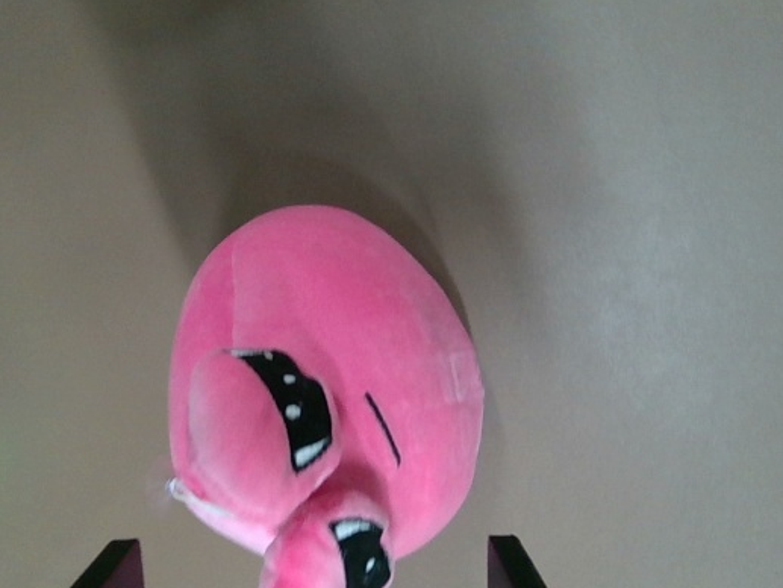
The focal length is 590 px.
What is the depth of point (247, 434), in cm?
18.1
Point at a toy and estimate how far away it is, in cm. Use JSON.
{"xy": [326, 385], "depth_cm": 22.2}
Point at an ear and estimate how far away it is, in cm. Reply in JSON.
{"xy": [326, 573], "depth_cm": 19.8}
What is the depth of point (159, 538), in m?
0.450
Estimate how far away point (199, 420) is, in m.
0.184
